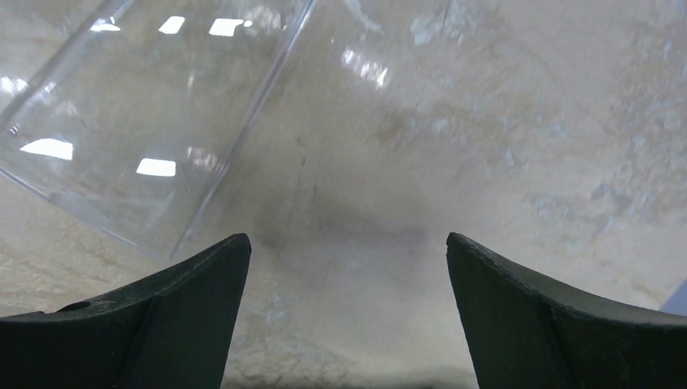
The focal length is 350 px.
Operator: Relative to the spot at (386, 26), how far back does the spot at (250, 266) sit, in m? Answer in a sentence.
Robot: The distance from the camera to the spot at (250, 266) minus the distance to the spot at (386, 26) comes out to 0.032 m.
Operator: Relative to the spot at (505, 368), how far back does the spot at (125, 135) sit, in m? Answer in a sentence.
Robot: The distance from the camera to the spot at (125, 135) minus the distance to the spot at (505, 368) comes out to 0.044 m.
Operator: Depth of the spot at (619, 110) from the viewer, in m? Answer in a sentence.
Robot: By my estimate, the spot at (619, 110) is 0.160 m from the camera.
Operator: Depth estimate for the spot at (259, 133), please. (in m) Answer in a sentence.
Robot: Looking through the camera, the spot at (259, 133) is about 0.145 m away.
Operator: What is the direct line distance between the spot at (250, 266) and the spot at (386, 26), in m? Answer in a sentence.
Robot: The distance separating the spot at (250, 266) and the spot at (386, 26) is roughly 0.121 m.
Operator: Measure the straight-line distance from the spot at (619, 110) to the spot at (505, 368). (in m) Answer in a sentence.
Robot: Between the spot at (619, 110) and the spot at (505, 368), the distance is 0.135 m.
